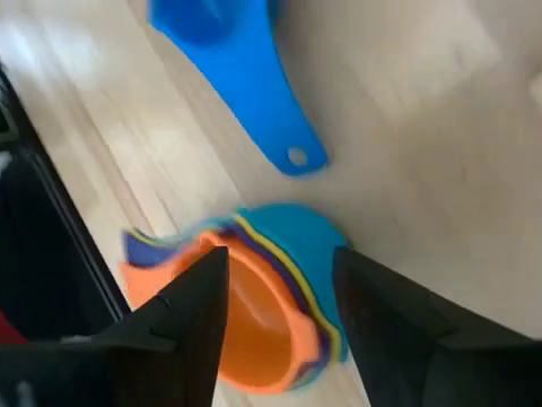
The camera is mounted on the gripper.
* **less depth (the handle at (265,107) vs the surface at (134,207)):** handle at (265,107)
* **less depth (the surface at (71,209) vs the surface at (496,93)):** surface at (496,93)
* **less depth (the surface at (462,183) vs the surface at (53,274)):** surface at (462,183)
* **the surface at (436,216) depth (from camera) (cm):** 15.8
